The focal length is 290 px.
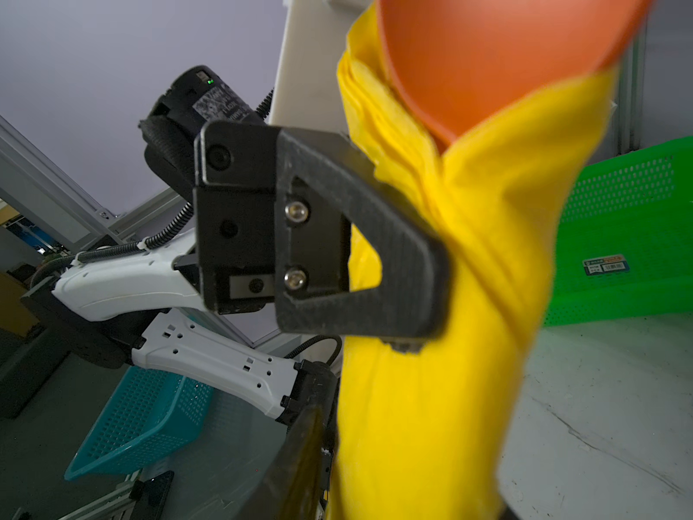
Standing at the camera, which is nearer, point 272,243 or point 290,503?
point 290,503

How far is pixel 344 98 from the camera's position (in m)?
0.074

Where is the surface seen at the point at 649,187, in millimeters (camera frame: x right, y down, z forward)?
(505, -113, 441)

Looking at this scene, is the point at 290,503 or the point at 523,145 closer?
the point at 523,145

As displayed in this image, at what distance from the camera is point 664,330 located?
34.6cm

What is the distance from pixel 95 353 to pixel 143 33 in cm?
43.0

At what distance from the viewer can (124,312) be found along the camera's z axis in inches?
12.97

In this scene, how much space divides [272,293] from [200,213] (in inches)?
1.57

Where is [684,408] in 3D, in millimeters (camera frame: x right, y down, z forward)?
(372, 152, 294)

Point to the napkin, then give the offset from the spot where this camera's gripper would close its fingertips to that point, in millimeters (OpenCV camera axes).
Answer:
[430, 405], offset (9, -23, -42)

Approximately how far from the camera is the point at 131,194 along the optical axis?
1.883 ft

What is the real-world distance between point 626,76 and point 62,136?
1.037 metres

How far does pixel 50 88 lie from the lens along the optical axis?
485mm

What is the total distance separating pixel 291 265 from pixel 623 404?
1.460 ft

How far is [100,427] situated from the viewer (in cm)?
70.0

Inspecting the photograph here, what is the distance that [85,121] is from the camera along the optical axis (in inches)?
20.13

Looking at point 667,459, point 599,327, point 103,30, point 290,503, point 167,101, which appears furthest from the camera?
point 103,30

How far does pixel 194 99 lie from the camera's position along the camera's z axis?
162mm

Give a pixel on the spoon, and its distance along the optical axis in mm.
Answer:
[489, 54], 46 mm
